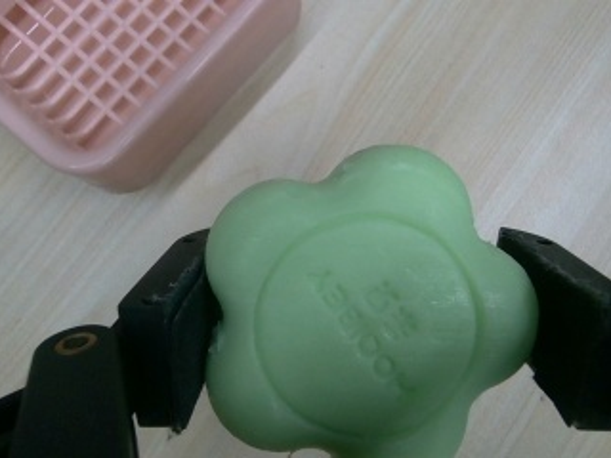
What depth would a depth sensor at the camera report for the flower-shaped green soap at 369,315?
7.0 centimetres
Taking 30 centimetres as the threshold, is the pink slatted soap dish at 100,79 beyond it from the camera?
No
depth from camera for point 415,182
7.4 centimetres
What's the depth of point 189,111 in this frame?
15.9 centimetres
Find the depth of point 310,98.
17.9 centimetres
